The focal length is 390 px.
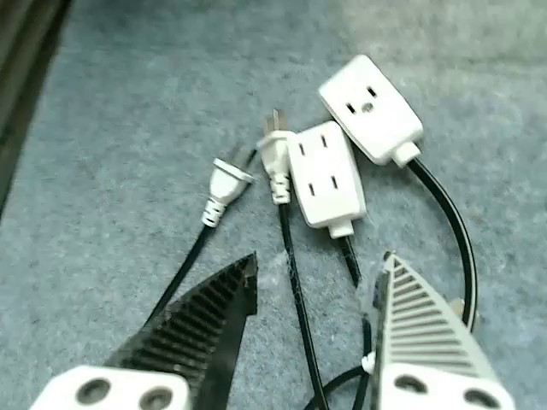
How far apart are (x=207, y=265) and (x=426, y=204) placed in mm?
128

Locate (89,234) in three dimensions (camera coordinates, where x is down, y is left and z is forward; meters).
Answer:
(0.021, 0.133, 0.280)

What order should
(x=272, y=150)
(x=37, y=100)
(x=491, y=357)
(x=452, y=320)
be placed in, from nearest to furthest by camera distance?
(x=452, y=320) < (x=491, y=357) < (x=272, y=150) < (x=37, y=100)

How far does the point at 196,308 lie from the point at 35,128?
1.001 ft

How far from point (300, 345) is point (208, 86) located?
167mm

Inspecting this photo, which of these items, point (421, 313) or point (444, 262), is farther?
point (444, 262)

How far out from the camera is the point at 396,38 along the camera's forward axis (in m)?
0.20

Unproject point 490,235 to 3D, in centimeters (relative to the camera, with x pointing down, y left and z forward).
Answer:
(1.3, -9.6, 17.2)

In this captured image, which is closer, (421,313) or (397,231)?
(421,313)

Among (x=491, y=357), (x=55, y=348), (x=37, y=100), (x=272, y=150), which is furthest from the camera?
(x=37, y=100)

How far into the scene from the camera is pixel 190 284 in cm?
23.6

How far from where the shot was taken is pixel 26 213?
0.32 meters

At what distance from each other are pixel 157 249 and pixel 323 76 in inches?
5.82

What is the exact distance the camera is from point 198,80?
255 millimetres

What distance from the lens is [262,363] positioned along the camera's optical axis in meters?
0.21

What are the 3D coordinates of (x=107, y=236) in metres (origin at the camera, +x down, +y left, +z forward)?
(0.021, 0.117, 0.272)

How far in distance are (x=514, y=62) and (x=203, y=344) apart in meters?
0.18

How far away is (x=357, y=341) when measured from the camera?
0.19 metres

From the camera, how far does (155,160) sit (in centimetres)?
26.1

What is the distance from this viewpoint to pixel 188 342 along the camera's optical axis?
0.09m

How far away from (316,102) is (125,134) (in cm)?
14.6

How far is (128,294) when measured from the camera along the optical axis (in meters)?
0.26

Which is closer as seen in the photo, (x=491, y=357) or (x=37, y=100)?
(x=491, y=357)
